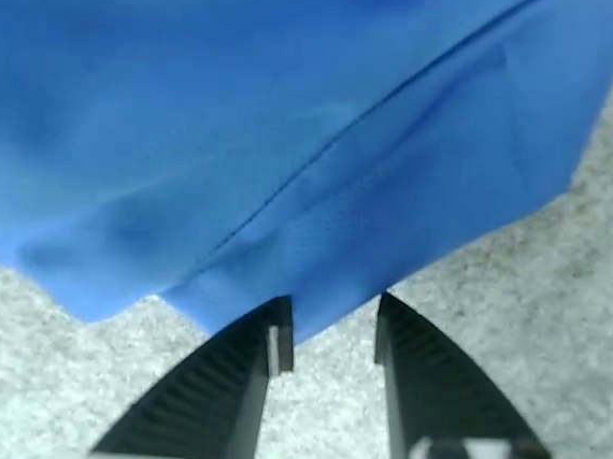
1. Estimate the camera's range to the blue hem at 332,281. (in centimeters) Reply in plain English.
The distance from the camera to the blue hem at 332,281 is 13.0 cm.
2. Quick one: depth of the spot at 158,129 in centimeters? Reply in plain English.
Seen from the camera, the spot at 158,129 lies at a depth of 10.9 cm.
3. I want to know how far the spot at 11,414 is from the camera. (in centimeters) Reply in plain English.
The spot at 11,414 appears at a camera distance of 15.8 cm.
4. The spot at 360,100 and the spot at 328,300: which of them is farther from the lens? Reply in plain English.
From the camera's viewpoint, the farther of the spot at 360,100 and the spot at 328,300 is the spot at 328,300.
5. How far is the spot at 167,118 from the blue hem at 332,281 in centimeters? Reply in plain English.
Straight-line distance, the spot at 167,118 to the blue hem at 332,281: 5.8 cm.
